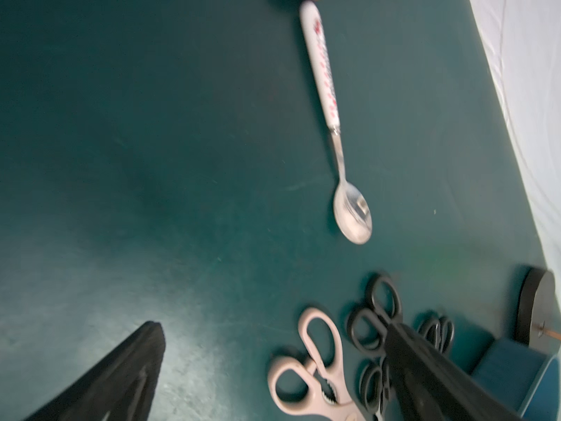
Tell me the distance between the camera and the point at (73, 119). (in centimetres) Just the number.
11.6

Quick one: depth of the point at (205, 193), in centimetres? Just the number.
15.2

The point at (189, 212): less than 25 cm from camera?
Yes

Say the depth of the point at (224, 120). (in centimetres) Just the number.
15.3

